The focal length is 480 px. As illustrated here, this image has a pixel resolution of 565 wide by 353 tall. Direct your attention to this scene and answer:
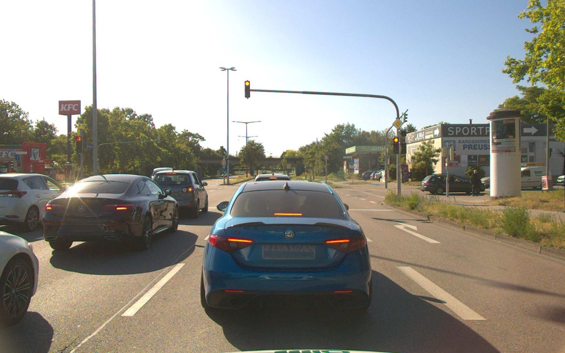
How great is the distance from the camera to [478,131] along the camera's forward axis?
55491mm

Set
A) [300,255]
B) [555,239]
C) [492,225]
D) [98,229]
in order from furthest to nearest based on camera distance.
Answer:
1. [492,225]
2. [555,239]
3. [98,229]
4. [300,255]

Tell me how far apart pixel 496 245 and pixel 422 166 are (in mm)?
45364

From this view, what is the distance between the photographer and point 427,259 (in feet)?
28.9

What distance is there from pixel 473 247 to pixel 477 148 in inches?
1931

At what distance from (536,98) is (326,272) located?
16597mm

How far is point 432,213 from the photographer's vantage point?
17.5 metres

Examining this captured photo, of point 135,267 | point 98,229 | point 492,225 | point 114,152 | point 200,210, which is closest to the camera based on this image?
point 135,267

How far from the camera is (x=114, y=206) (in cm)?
862

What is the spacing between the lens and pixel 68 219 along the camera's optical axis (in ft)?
27.4

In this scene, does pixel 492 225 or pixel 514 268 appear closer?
pixel 514 268

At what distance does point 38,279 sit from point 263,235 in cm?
260

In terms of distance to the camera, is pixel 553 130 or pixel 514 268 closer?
pixel 514 268

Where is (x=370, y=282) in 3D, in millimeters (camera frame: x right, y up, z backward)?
(804, -1001, -4600)

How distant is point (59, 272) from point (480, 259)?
730 cm

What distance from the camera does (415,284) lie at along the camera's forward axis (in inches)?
264

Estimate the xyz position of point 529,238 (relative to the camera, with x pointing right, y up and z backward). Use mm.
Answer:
(5481, -1403, -10763)

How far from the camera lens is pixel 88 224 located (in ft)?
27.5

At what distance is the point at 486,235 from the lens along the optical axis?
41.1 ft

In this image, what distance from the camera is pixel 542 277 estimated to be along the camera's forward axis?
7418 mm

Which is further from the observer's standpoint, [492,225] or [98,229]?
[492,225]

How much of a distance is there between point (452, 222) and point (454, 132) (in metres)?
43.2

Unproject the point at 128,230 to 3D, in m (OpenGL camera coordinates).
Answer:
(-2.86, -0.98, -8.55)
